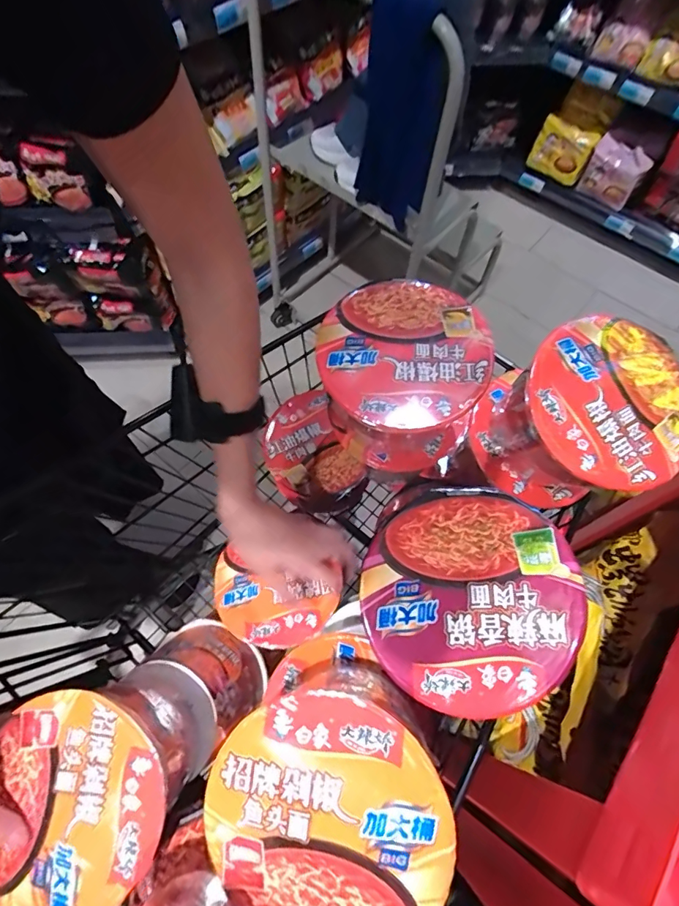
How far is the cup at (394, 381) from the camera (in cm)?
43.4
